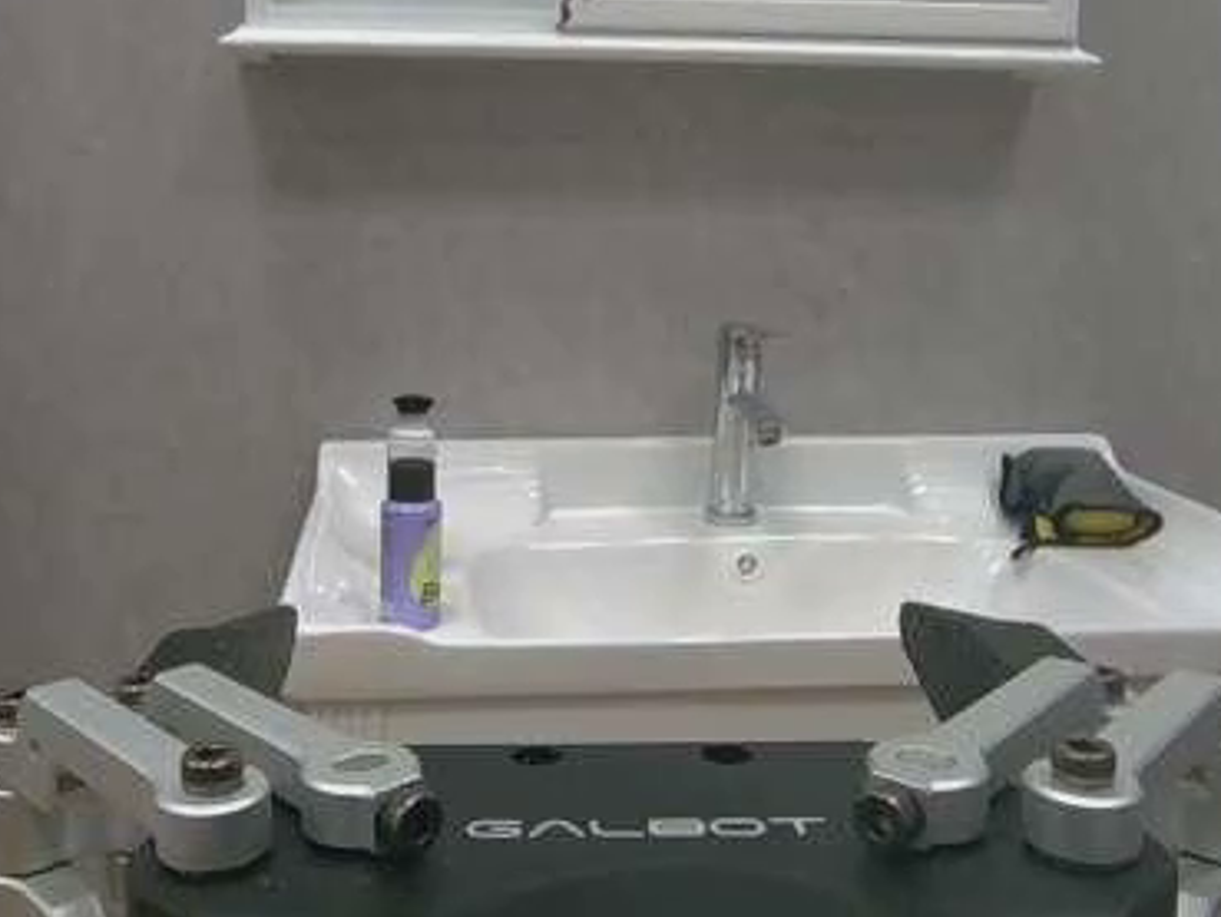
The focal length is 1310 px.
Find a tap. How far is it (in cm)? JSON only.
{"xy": [746, 422], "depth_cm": 124.2}
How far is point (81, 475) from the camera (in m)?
1.288
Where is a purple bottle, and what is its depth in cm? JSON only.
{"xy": [408, 531], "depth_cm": 93.4}
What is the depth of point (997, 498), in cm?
128.8
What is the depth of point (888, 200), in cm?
130.9
